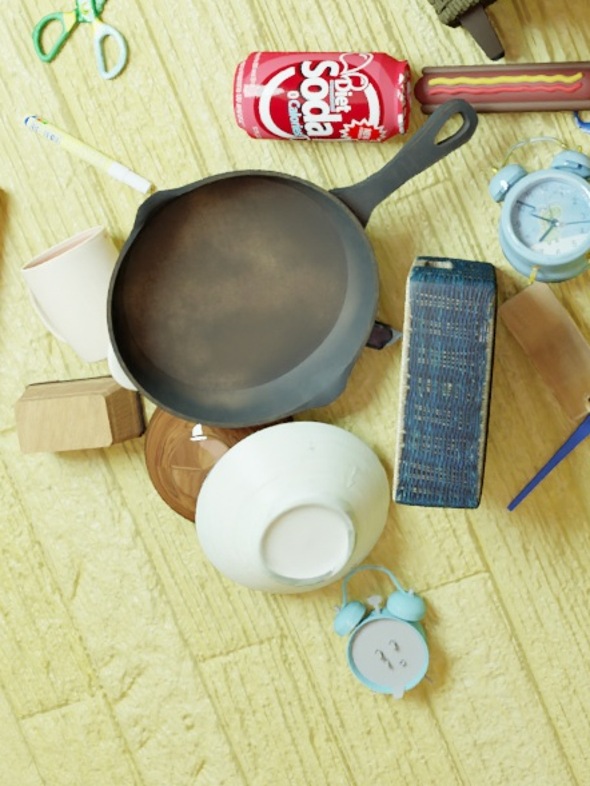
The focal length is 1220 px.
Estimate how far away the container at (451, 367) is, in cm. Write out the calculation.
Opposite edges: (453, 257), (435, 508)
Actual span parallel to the image plane ≈ 20.8 cm
Span in pixels = sqrt((453 - 435)^2 + (508 - 257)^2) = 252 px
Depth = focal length * actual span / span in pixels = 1220 * 20.8 / 252 = 100.7 cm
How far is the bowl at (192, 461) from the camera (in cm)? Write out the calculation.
Opposite edges: (260, 426), (186, 520)
Actual span parallel to the image plane ≈ 10.8 cm
Span in pixels = sqrt((260 - 186)^2 + (520 - 426)^2) = 120 px
Depth = focal length * actual span / span in pixels = 1220 * 10.8 / 120 = 109.8 cm
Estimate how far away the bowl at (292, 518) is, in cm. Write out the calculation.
Opposite edges: (195, 506), (390, 506)
Actual span parallel to the image plane ≈ 16.9 cm
Span in pixels = 390 - 195 = 195 px
Depth = focal length * actual span / span in pixels = 1220 * 16.9 / 195 = 105.7 cm
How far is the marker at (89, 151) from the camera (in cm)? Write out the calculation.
Opposite edges: (25, 118), (153, 192)
Actual span parallel to the image plane ≈ 13.4 cm
Span in pixels = sqrt((153 - 25)^2 + (192 - 118)^2) = 148 px
Depth = focal length * actual span / span in pixels = 1220 * 13.4 / 148 = 110.5 cm
